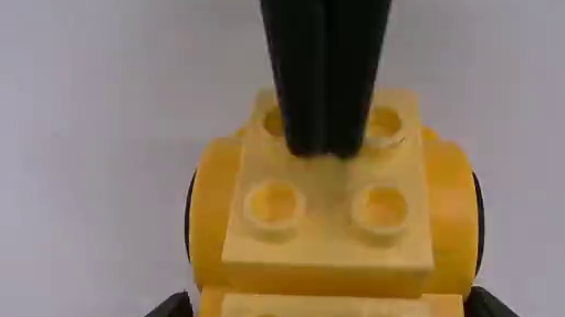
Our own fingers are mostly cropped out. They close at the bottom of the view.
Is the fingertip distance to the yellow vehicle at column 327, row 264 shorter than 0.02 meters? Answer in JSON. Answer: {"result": false}
